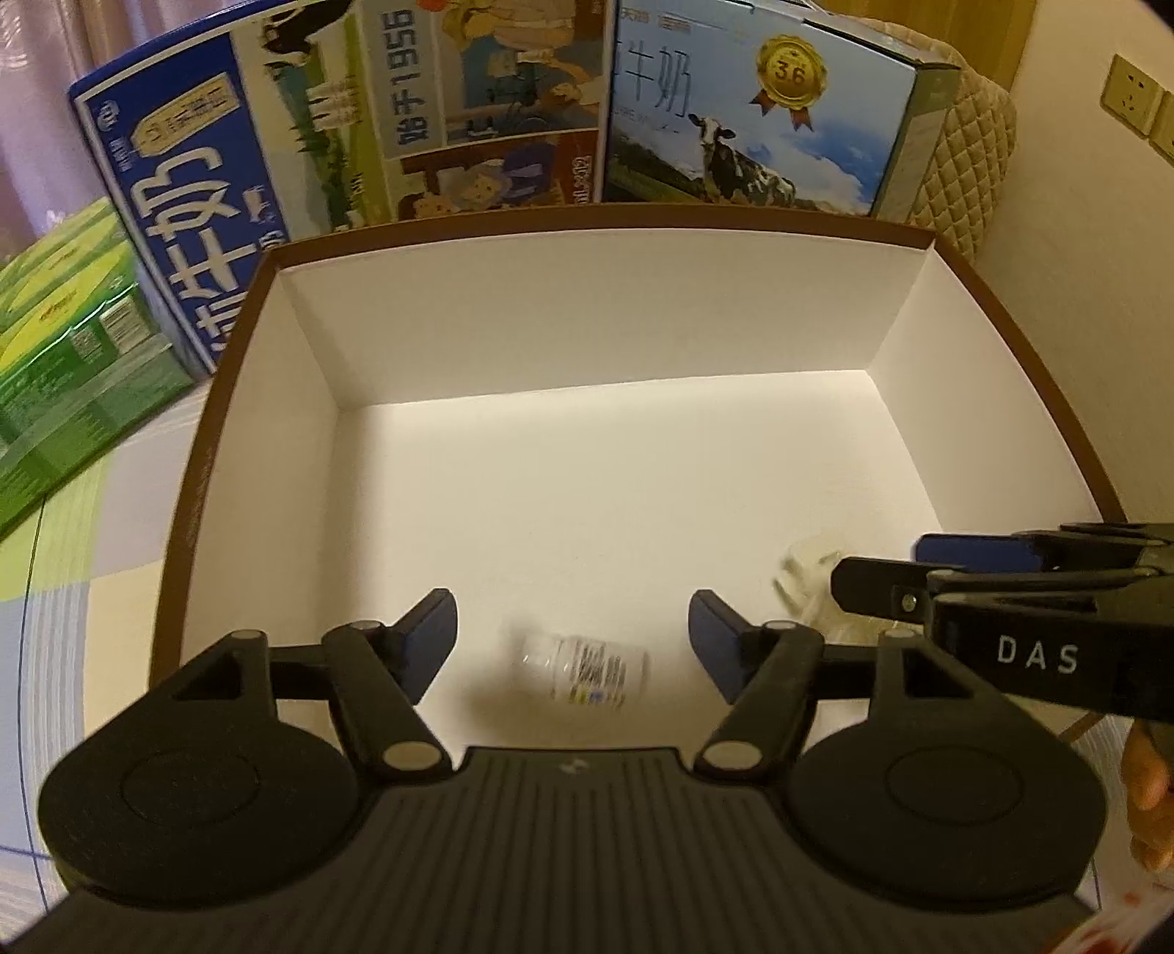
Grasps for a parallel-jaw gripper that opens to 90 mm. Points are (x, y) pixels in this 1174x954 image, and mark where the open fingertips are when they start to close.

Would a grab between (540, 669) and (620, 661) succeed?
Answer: No

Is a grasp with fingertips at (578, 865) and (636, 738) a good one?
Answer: No

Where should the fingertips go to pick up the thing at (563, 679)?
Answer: [[561, 732], [591, 623]]

